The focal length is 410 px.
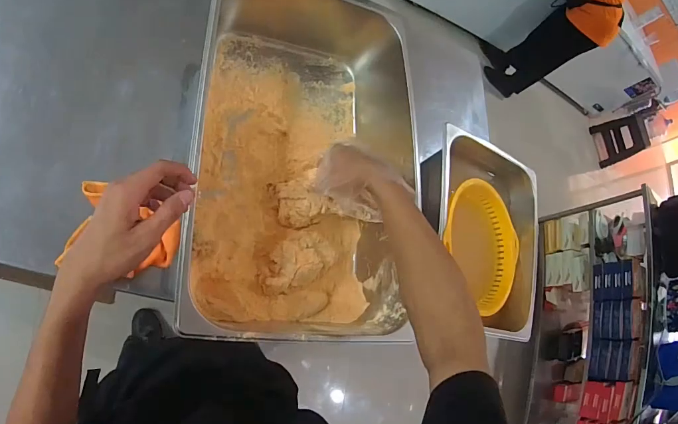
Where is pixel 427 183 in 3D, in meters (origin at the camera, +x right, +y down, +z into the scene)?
(0.151, -0.047, 0.676)

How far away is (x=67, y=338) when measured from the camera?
0.266 m

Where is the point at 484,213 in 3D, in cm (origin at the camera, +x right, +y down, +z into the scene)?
(26.9, 0.1, 71.2)

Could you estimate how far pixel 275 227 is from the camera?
613 millimetres

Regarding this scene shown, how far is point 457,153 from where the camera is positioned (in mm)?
689

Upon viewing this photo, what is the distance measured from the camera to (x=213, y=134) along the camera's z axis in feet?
1.968

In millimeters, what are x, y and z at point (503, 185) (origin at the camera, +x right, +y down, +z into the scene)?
(341, -54, 785)

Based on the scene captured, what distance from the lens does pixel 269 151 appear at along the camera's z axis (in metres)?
0.634

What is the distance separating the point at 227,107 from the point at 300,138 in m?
0.130

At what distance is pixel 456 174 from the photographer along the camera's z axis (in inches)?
28.21

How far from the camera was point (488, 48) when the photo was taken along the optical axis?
2240 mm

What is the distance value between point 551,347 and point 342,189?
201.0 centimetres

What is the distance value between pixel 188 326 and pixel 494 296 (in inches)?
21.29

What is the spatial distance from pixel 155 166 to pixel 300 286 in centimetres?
33.7

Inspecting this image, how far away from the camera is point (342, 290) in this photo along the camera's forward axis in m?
0.648

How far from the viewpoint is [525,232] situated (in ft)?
2.405
